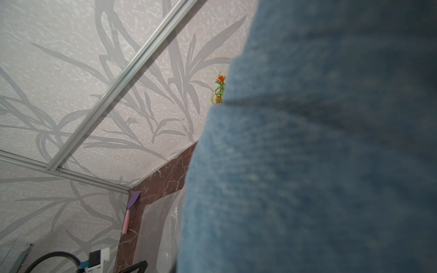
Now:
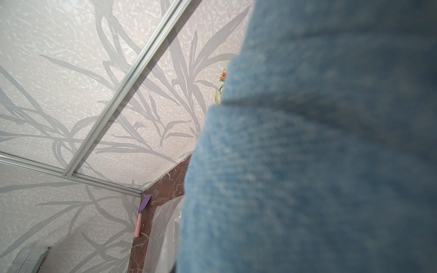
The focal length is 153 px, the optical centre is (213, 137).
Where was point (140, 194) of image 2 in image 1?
[128, 191]
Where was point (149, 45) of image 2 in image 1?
[149, 44]
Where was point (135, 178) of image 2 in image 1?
[123, 175]
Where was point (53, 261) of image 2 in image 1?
[34, 259]
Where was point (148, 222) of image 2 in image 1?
[137, 218]
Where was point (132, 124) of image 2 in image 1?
[124, 120]
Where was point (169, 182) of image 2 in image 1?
[160, 179]
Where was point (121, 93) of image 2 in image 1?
[117, 88]
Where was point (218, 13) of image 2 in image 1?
[216, 19]
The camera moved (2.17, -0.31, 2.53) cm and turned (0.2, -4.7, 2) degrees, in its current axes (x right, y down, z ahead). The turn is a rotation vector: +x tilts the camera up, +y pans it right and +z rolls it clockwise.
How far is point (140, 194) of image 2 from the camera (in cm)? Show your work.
Same point in image 1: (128, 191)
Lens distortion: small
With the camera's turn undone = (128, 191) rotated by (-0.2, 4.7, -2) degrees = (145, 192)
Disparity in x = 145 - 140 = 5 px, too small to triangulate
Estimated depth ≈ 100.6 cm
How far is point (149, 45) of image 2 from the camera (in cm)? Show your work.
Same point in image 1: (149, 44)
Lens distortion: small, but non-square pixels can throw off triangulation
Estimated depth ≈ 41.1 cm
